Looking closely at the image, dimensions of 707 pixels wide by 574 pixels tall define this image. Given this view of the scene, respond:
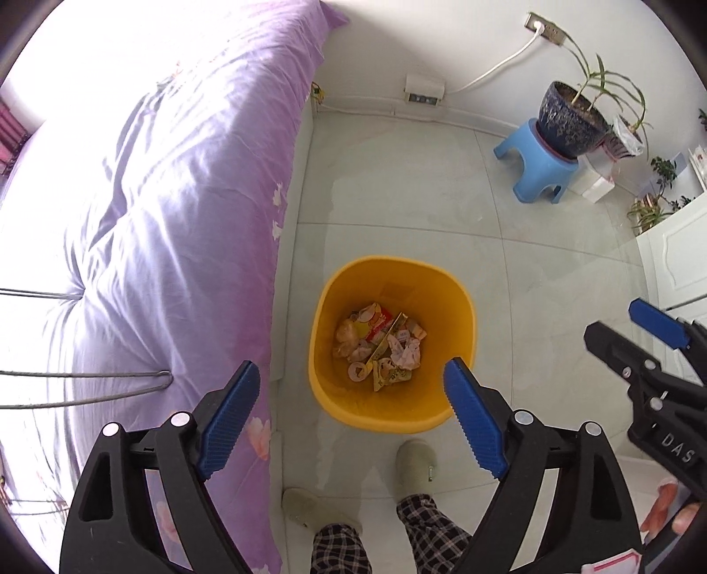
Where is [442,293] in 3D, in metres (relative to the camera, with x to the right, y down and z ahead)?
(0.133, 0.004, 0.384)

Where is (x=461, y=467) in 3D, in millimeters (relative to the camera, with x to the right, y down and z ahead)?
(307, 499, 602)

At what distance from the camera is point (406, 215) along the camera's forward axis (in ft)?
2.58

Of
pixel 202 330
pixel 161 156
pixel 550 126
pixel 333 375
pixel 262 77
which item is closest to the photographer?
pixel 202 330

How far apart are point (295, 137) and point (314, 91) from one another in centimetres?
52.6

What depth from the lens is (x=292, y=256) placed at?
0.74m

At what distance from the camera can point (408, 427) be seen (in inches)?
11.70

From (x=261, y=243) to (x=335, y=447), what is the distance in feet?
1.83

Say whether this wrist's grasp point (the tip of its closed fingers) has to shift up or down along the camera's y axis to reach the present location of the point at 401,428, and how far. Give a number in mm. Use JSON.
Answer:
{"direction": "down", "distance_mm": 132}

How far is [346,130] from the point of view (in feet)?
2.88

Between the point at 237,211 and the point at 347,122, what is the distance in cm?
82.9

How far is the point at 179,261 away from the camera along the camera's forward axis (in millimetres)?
226

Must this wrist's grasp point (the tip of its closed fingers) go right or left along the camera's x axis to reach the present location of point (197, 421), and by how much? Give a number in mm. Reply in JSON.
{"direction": "left", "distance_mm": 50}

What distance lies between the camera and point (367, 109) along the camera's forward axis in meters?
0.89

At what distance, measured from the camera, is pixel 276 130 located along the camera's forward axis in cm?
34.3

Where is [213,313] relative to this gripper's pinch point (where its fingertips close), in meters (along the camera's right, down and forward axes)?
(-0.136, -0.012, 0.113)

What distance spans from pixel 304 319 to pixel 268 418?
41.0cm

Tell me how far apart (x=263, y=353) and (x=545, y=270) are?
899mm

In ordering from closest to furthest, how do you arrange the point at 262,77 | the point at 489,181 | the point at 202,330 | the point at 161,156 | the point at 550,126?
the point at 202,330, the point at 161,156, the point at 262,77, the point at 550,126, the point at 489,181

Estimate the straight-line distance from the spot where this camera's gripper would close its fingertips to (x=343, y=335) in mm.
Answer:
369

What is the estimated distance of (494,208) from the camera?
31.85 inches

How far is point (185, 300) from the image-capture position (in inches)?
8.89

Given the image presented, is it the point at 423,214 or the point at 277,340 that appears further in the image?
the point at 423,214

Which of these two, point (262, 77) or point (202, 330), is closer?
point (202, 330)

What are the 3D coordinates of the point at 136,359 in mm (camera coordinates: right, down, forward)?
(-233, 75, 219)

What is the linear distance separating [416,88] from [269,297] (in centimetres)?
90.8

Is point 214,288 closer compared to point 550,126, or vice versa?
point 214,288
